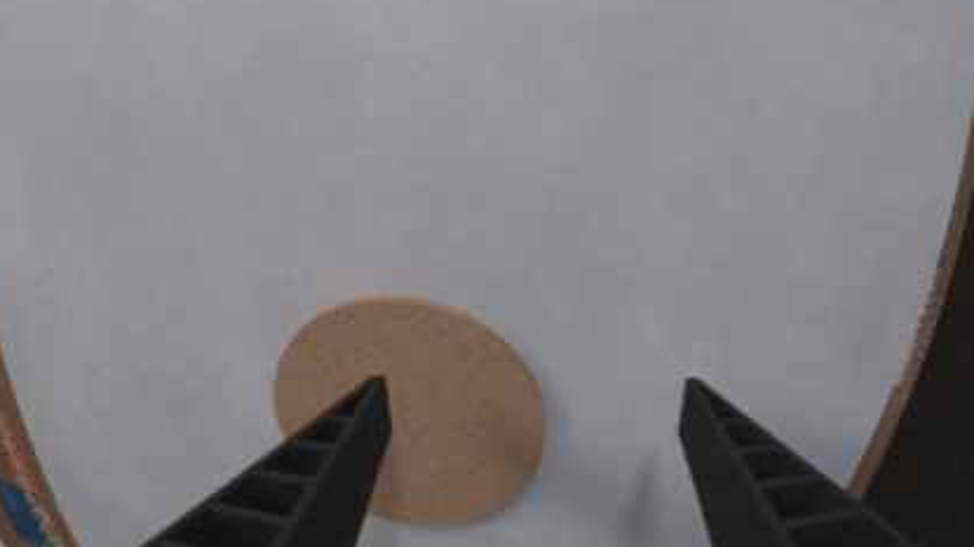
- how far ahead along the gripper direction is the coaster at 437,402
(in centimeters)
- Around 1.7 centimeters to go.
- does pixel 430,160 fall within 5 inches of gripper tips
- yes
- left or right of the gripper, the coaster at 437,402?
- left
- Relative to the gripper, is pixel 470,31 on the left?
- yes
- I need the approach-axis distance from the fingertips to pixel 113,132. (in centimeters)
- Roughly 1.9 centimeters.
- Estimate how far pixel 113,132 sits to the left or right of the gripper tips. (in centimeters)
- Estimate: 13.3 centimeters left.
